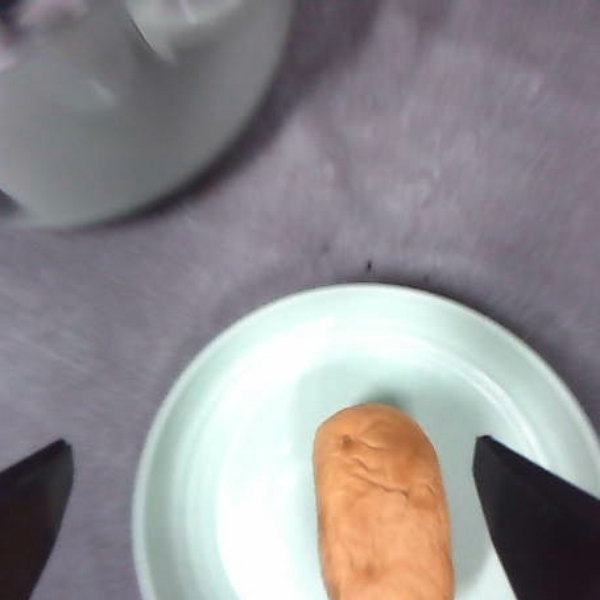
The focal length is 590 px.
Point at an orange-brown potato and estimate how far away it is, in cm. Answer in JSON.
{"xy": [384, 524], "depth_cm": 21.8}
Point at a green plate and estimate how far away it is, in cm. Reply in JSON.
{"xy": [226, 554], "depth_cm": 27.5}
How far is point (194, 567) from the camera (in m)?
0.273
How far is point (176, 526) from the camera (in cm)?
27.7
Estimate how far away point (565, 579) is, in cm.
9.2
